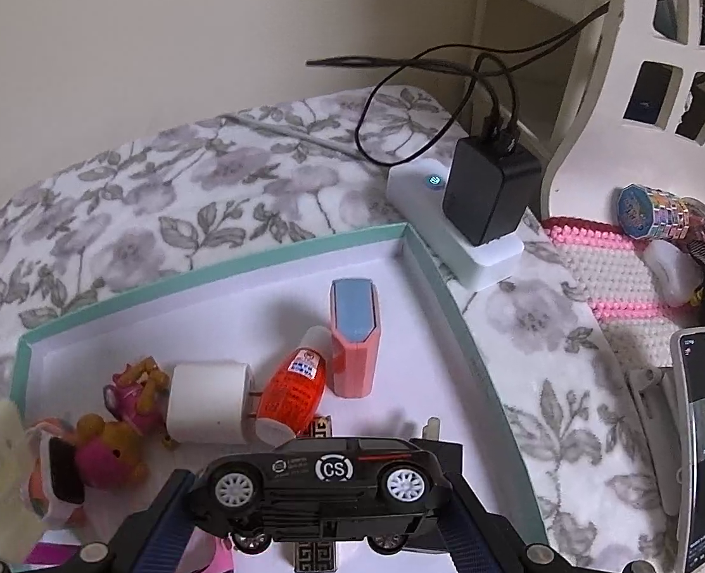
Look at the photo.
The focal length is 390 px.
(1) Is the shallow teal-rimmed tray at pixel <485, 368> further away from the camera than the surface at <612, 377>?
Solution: no
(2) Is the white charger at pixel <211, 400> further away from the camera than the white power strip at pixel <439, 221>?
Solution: no
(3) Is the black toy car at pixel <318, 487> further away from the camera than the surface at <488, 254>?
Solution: no
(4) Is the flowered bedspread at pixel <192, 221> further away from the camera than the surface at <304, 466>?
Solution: yes
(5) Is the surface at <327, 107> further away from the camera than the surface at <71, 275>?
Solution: yes
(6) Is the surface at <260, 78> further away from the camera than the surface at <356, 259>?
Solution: yes
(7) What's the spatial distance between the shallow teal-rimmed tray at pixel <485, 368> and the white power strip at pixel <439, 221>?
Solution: around 4.5 inches
